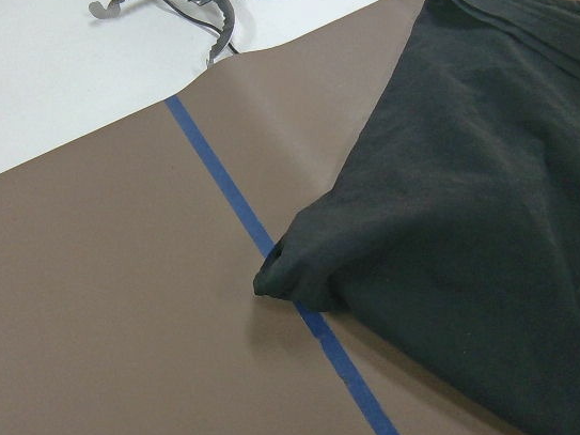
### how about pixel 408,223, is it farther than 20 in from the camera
No

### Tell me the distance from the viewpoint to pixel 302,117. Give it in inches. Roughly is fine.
About 14 in.

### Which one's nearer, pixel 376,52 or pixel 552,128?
Pixel 552,128 is closer.

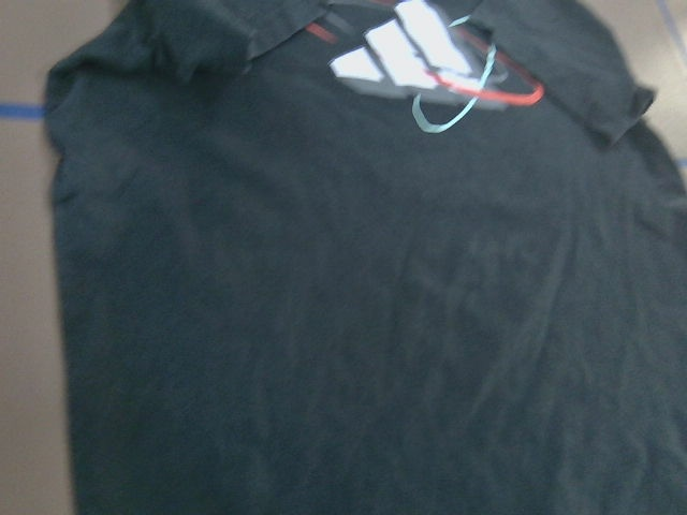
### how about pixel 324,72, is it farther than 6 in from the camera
Yes

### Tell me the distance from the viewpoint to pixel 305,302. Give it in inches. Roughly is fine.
About 12 in.

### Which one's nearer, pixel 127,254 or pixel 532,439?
Pixel 127,254 is closer.

